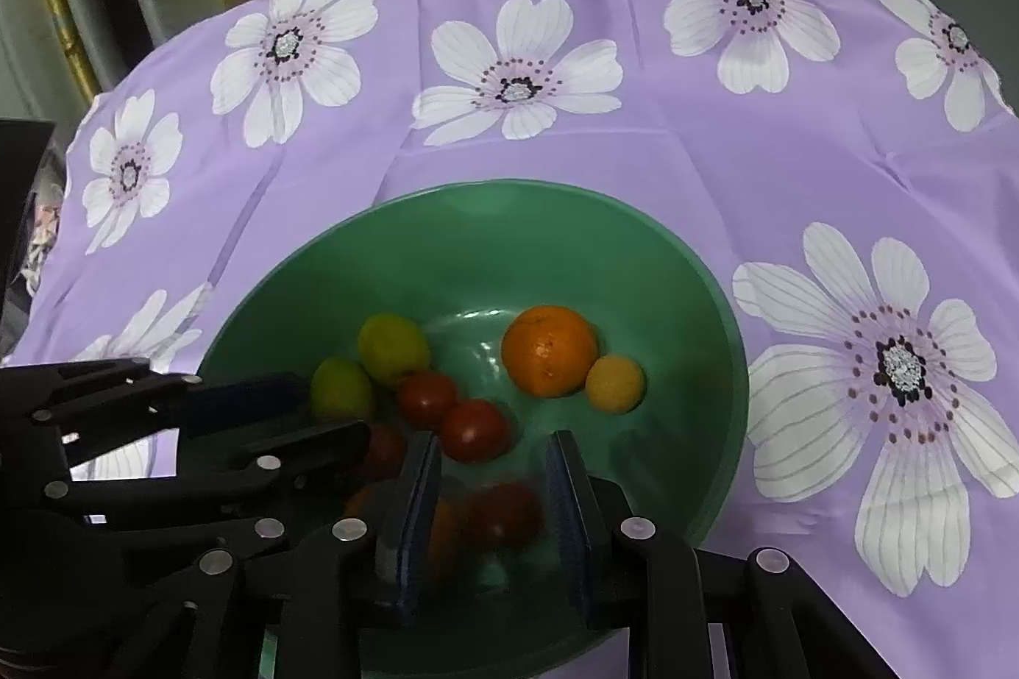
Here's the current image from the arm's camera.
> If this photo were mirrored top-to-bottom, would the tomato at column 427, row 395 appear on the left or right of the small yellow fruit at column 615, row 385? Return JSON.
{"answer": "left"}
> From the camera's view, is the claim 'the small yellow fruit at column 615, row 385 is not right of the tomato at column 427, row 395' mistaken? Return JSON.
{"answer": "yes"}
